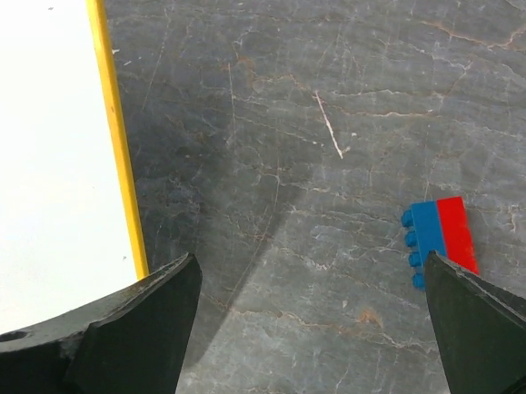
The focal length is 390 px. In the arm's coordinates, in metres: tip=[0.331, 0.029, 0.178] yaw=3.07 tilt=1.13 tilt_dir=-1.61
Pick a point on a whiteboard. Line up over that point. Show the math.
Whiteboard: pixel (38, 245)
Spot straight below the gripper: (330, 290)
Offset right in the picture ≈ -0.177 m
Offset up in the picture ≈ 0.023 m
Picture right, in the arm's axes = (cos(yaw), sin(yaw)) = (cos(3.07), sin(3.07)) = (-0.997, 0.072)
Picture up, in the arm's axes = (-sin(yaw), cos(yaw)) = (-0.072, -0.997)
Move = offset right × picture right + offset up × picture up = -0.177 × (-0.997, 0.072) + 0.023 × (-0.072, -0.997) = (0.175, -0.036) m
Goal = tip + move = (0.331, 0.029) + (0.175, -0.036) = (0.506, -0.007) m
Distance to move = √(0.175² + (-0.036)²) = 0.179 m
Already lined up (within 0.02 m)? 0.179 ≥ 0.02, so no
